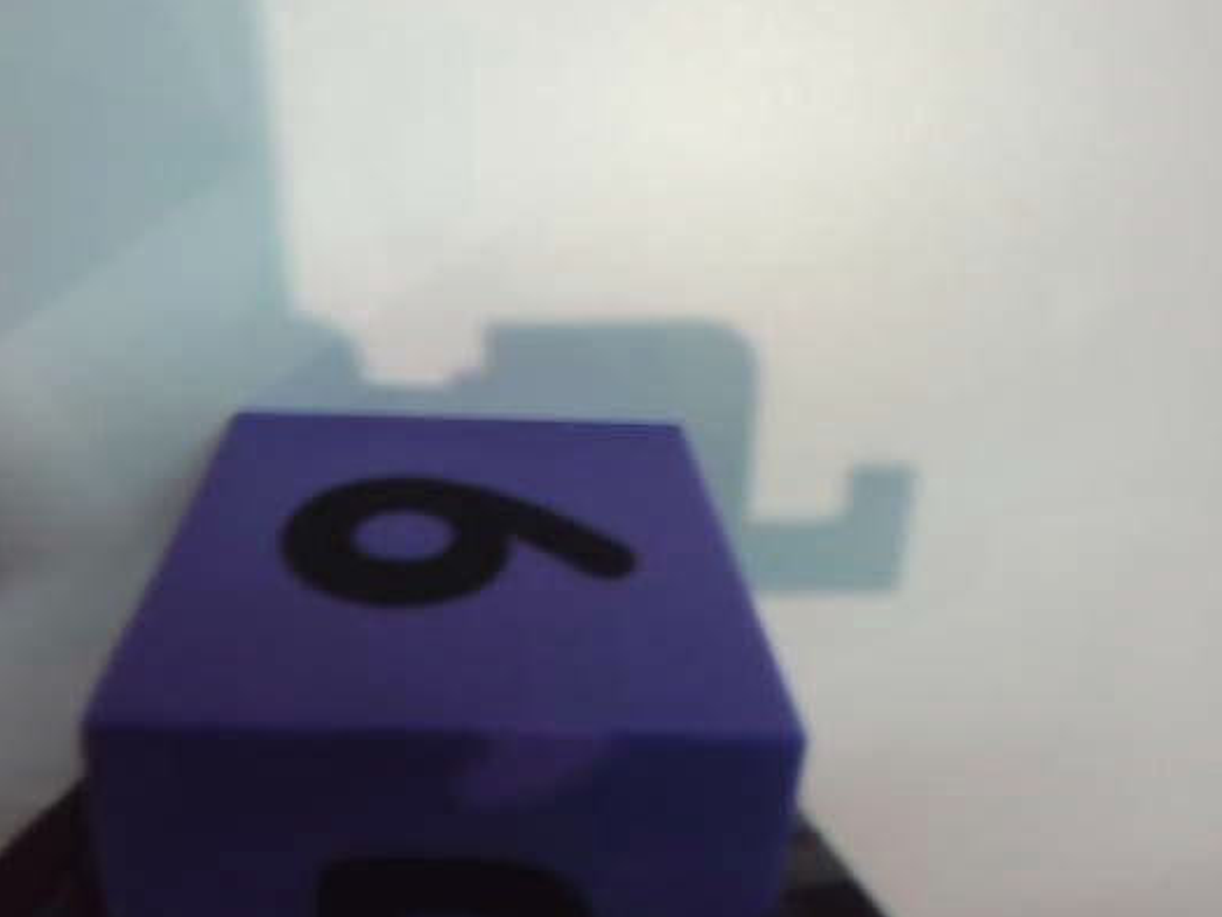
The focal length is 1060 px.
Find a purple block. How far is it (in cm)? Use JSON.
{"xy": [441, 668], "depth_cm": 7.5}
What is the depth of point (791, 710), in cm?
7.3
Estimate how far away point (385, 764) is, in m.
0.069
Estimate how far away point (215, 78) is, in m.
0.105
